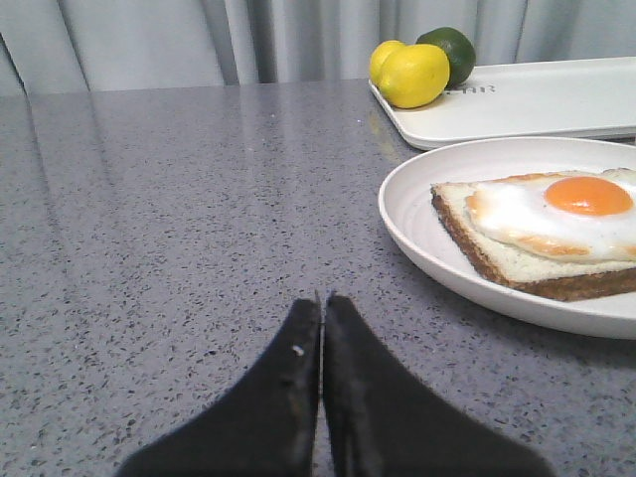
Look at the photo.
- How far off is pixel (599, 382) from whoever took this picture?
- Roughly 18.3 cm.
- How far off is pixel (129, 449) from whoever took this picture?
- Roughly 16.9 cm.
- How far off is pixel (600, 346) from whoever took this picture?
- Roughly 19.9 cm.
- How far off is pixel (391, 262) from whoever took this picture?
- Roughly 26.2 cm.
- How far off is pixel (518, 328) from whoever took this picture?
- Roughly 21.2 cm.
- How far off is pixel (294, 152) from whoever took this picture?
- Roughly 42.6 cm.
